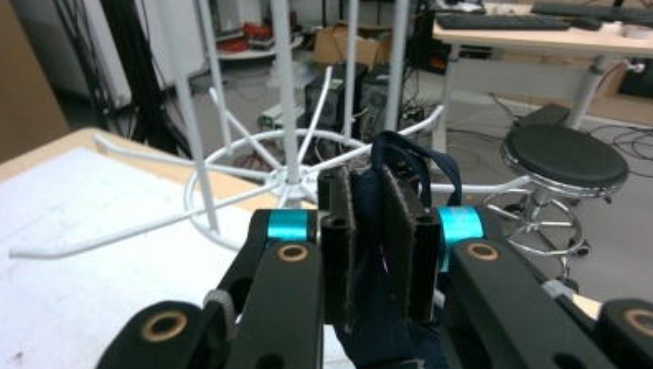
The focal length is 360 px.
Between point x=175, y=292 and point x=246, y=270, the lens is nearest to point x=246, y=270.
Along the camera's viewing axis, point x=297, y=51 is 3.05 m out.
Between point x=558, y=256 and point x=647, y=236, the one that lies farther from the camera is point x=647, y=236.
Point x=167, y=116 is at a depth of 1.44 m.
